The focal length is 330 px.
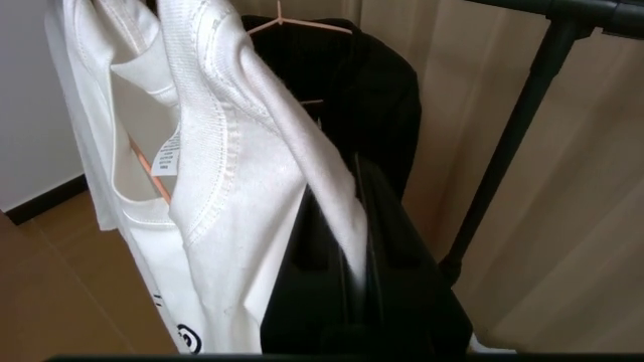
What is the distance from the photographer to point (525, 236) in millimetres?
854

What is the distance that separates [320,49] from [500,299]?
1006mm

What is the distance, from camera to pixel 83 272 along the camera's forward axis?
136.6 centimetres

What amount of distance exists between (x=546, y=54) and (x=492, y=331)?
1234 mm

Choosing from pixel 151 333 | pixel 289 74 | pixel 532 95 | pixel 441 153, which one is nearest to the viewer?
pixel 532 95

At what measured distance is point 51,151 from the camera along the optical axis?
1593mm

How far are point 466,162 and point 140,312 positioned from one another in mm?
1259

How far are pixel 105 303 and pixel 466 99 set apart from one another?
4.756 feet

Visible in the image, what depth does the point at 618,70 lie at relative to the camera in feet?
1.731

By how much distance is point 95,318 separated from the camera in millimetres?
1226

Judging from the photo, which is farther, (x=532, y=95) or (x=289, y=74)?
(x=289, y=74)

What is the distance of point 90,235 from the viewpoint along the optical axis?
1492mm

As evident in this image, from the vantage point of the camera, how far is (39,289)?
1.324m

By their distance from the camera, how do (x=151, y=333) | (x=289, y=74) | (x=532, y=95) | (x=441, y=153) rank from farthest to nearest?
(x=151, y=333)
(x=441, y=153)
(x=289, y=74)
(x=532, y=95)

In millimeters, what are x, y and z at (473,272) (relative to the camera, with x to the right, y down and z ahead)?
(503, 295, 1068)

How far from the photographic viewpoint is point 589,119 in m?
0.597

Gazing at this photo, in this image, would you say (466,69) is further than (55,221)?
No

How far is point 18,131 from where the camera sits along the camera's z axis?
1.448 m

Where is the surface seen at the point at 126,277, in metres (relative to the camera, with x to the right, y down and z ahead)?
(-0.809, 0.393, 1.338)

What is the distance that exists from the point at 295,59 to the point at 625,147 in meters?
0.625

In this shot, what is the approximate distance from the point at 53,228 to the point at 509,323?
1.995m

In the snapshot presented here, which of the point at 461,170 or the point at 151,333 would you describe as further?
the point at 151,333

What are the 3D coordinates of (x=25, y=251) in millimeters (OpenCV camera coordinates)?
(-1339, 314, 1452)
